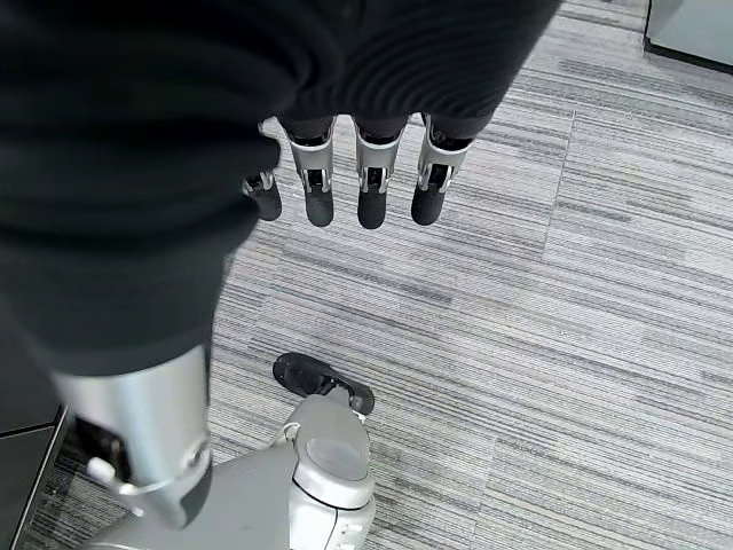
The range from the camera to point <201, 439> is 8.4 centimeters.
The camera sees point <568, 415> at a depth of 57.3 centimeters.
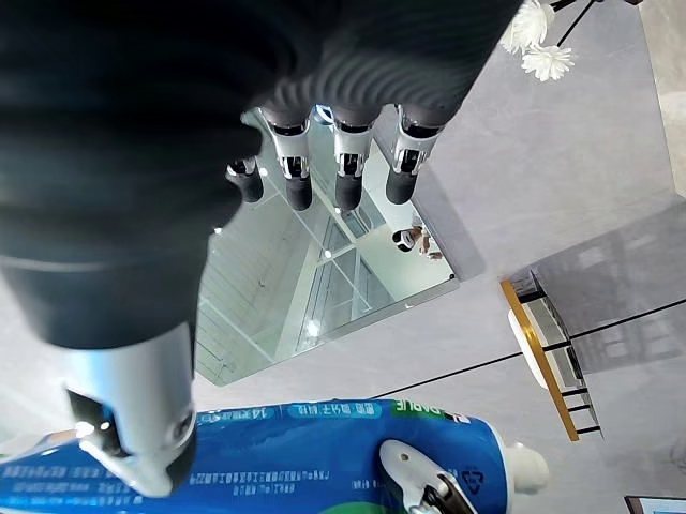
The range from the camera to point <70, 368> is 6.2 centimeters.
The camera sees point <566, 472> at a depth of 88.4 centimeters.
